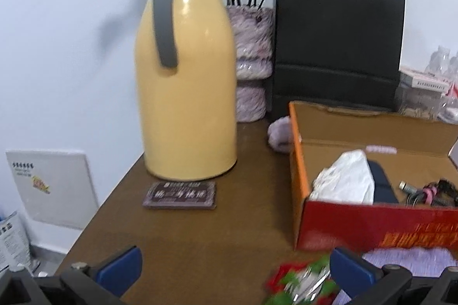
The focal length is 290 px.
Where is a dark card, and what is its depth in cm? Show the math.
Position in the image: (180, 195)
Endpoints: (146, 194), (215, 195)
Size in the image = sqrt((215 - 146)**2 + (195 - 194)**2) = 69 px
True size ~ 8.9 cm
Distance from the camera = focal length * true size / size in the image = 290 * 8.9 / 69 = 37.4 cm
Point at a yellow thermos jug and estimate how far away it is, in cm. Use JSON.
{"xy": [190, 74], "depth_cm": 31.6}
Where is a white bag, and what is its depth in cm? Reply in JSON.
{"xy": [347, 177], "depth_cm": 31.8}
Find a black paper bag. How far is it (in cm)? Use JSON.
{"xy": [339, 35], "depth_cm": 47.5}
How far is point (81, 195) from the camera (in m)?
0.885
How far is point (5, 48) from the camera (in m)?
0.639
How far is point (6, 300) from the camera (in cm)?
6.4
